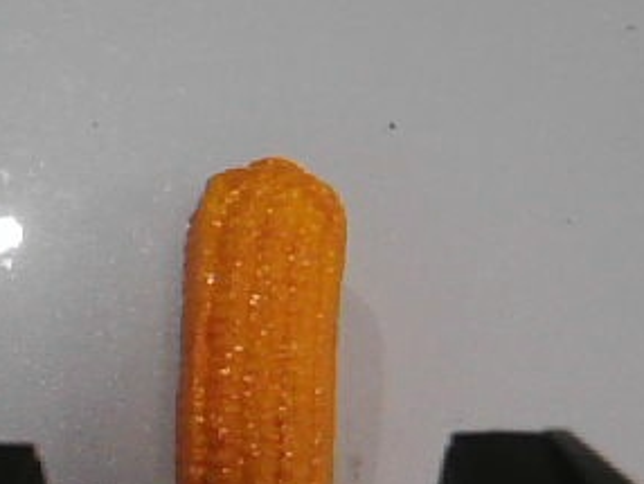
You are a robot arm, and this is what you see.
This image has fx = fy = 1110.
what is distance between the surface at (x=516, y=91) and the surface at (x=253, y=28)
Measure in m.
0.093 meters
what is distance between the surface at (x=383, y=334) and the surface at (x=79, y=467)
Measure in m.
0.096 meters
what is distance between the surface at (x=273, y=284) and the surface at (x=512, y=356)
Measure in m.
0.082 meters
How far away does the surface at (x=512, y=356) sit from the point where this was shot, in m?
It's roughly 0.329 meters from the lens.
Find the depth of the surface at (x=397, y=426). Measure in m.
The depth is 0.316 meters.
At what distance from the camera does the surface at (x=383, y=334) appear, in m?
About 0.330 meters from the camera.
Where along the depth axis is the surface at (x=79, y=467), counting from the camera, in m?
Around 0.304 meters.
